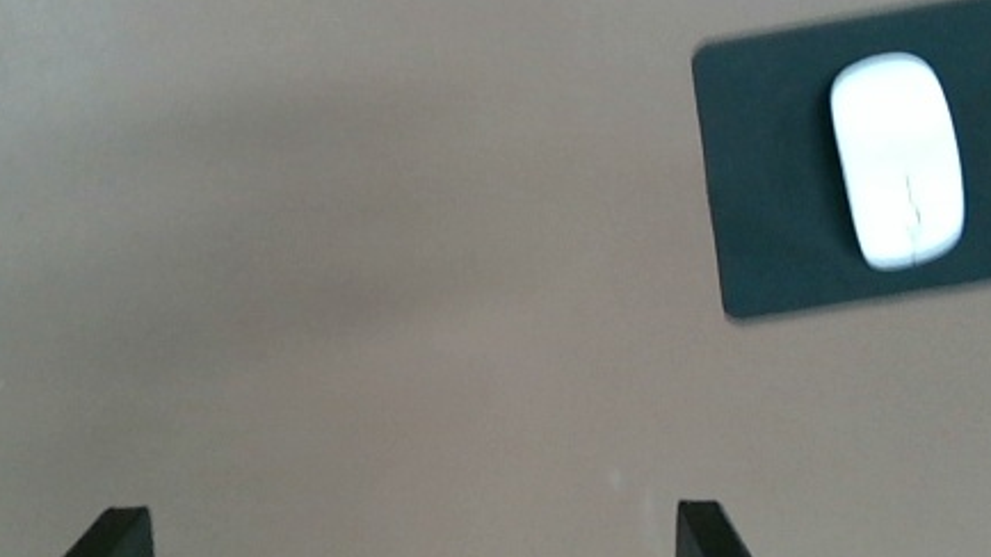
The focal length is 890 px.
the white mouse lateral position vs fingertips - 222 millimeters right
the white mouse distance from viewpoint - 455 millimeters
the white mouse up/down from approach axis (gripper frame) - 80 millimeters up
